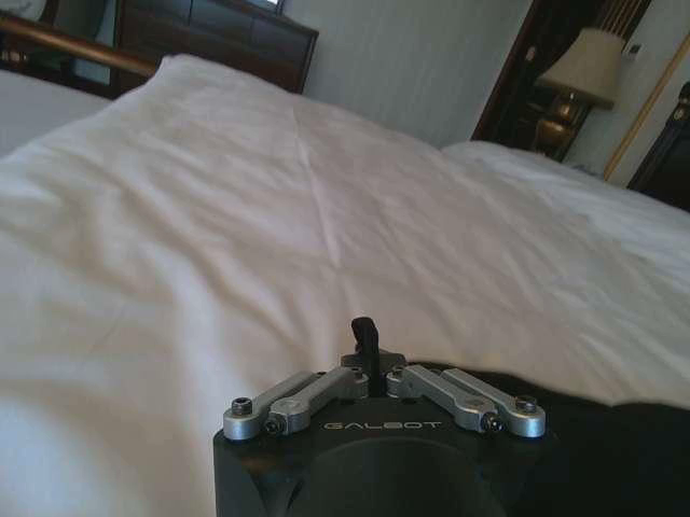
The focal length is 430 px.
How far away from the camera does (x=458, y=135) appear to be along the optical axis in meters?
3.671

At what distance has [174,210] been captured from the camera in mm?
362

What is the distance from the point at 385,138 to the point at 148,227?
93.5cm

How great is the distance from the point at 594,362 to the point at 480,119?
139.92 inches

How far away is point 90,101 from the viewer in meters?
1.186

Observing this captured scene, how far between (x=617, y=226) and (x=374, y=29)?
2745 mm

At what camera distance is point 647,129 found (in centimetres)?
212.2

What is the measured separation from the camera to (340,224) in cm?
43.5

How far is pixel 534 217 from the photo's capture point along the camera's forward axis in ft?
2.772

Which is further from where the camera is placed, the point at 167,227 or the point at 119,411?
the point at 167,227

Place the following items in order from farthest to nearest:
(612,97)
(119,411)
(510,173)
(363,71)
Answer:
(363,71)
(612,97)
(510,173)
(119,411)

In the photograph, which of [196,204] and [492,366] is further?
[196,204]

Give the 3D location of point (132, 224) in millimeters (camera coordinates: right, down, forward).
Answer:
(-161, -30, 315)

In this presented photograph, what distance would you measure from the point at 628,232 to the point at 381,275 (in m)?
0.861

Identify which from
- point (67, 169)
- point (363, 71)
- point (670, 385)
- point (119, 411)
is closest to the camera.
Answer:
point (119, 411)

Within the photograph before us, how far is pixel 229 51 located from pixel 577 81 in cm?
199.2

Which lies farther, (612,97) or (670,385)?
(612,97)

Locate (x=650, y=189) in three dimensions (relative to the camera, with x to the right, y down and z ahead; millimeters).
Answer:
(1445, -361, 2018)

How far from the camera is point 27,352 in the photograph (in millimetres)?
187

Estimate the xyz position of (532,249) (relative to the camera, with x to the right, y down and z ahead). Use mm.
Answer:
(285, -23, 657)

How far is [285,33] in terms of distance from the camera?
103.28 inches

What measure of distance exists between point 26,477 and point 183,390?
6.5 cm

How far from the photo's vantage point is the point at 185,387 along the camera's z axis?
202mm
